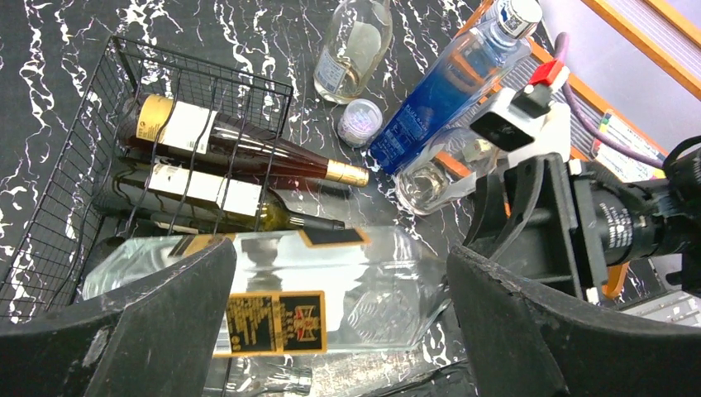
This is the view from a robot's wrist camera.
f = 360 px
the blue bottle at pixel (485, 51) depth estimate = 343 millimetres
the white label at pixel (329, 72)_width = 47 millimetres
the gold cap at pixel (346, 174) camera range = 504 millimetres
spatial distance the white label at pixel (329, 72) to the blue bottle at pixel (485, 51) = 255 millimetres
